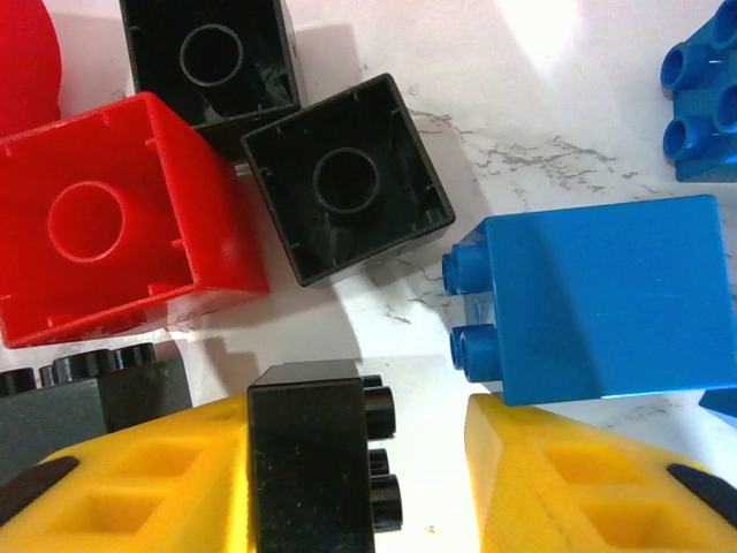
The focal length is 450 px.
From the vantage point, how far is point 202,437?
0.071 m

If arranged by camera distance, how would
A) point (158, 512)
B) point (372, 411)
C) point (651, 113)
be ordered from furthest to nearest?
point (651, 113), point (372, 411), point (158, 512)

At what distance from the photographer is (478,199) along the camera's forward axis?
10.7 centimetres

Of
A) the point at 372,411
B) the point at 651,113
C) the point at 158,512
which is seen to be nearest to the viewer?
the point at 158,512

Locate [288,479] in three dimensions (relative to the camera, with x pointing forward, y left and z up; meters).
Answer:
(0.071, 0.012, -0.032)

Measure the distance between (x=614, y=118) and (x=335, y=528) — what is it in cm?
10.6

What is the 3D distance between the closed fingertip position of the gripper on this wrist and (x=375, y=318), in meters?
0.022

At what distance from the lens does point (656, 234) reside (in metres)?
0.074

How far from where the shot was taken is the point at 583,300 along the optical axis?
0.239 ft

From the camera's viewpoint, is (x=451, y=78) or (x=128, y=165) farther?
(x=451, y=78)

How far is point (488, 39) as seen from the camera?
0.109 m

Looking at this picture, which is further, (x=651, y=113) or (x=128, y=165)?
(x=651, y=113)

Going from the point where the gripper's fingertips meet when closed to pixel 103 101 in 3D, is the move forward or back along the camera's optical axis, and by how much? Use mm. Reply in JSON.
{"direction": "forward", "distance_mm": 18}

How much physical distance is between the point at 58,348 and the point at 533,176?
0.122m

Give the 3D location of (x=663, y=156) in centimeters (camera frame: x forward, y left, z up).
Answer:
(10.5, -7.0, 2.8)

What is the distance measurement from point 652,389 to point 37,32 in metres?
0.143

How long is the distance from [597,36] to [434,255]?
6.6cm

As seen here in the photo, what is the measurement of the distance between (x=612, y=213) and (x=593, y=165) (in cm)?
3.7

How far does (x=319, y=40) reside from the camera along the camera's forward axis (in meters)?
0.111

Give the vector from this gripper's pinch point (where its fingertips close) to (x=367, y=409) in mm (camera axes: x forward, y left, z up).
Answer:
(-19, 1, 7)

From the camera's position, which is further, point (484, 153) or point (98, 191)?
point (484, 153)

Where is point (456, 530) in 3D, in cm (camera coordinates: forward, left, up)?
(10.2, -2.0, -5.8)

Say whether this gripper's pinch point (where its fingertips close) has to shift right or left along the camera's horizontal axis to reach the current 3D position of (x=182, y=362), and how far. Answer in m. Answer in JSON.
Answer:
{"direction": "left", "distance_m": 0.045}

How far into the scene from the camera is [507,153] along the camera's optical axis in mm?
107

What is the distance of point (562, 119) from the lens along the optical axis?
107 mm

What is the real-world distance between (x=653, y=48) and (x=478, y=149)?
0.159ft

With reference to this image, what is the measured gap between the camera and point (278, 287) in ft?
0.352
